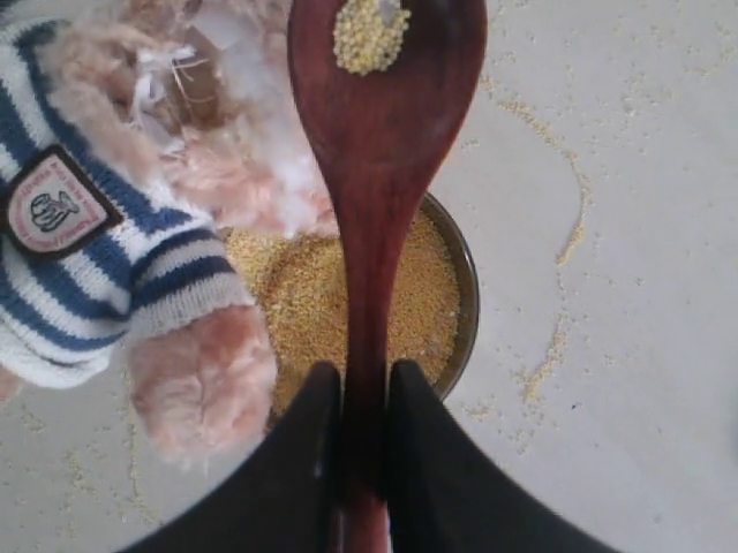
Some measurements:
- Where along the depth axis is the spot at <234, 108>, counting from the camera, in meters?
- 0.186 m
- Could you check which is nearer to the camera, the spot at <668, 236> or the wooden spoon at <376, 150>?
- The wooden spoon at <376, 150>
- Which one is less deep in the scene, the spot at <254, 378> or the spot at <682, 172>?
- The spot at <254, 378>
- Work out whether the spot at <371, 40> or the spot at <587, 394> is the more distant one.
- The spot at <587, 394>
- What's the camera depth reading for the spot at <133, 303>, in meters?
- 0.193 m
